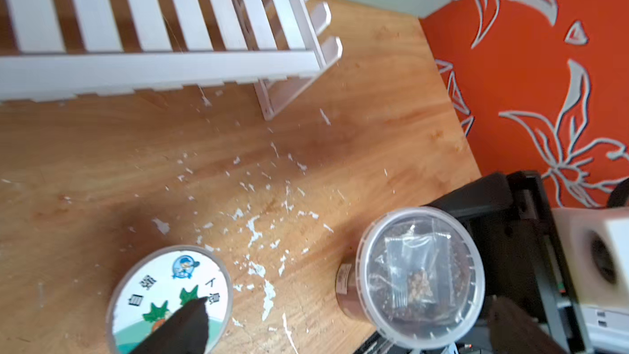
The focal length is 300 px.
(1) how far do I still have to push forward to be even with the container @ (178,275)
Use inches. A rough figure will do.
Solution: Estimated 4 in.
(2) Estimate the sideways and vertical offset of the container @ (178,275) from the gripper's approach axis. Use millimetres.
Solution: Move the gripper 128 mm left and 100 mm down.
